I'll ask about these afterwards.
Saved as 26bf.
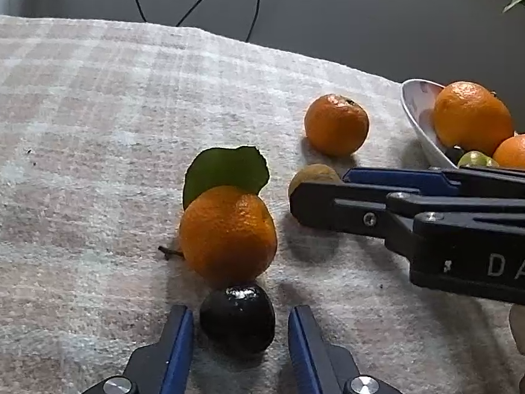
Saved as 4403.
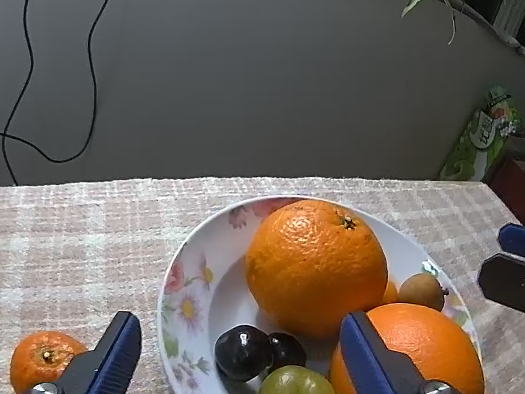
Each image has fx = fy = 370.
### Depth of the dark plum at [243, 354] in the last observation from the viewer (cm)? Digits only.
14.9

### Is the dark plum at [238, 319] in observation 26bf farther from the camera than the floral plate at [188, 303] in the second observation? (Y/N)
N

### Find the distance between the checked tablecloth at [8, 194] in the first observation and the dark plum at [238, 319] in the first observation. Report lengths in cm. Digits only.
11.5

